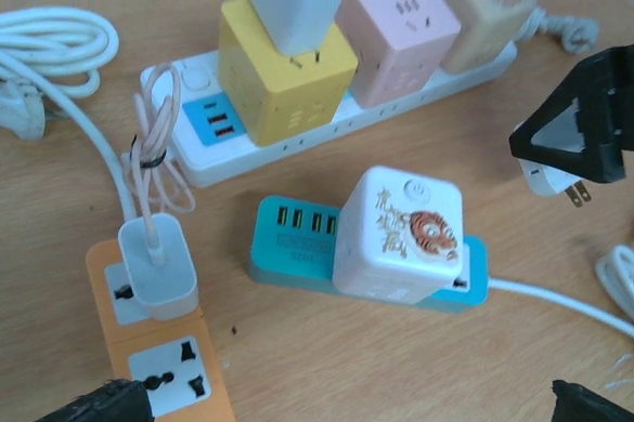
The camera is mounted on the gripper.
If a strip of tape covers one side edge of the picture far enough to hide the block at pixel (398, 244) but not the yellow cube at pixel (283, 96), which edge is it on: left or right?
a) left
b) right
b
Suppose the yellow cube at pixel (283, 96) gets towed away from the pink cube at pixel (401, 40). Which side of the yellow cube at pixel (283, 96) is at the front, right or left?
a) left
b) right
a
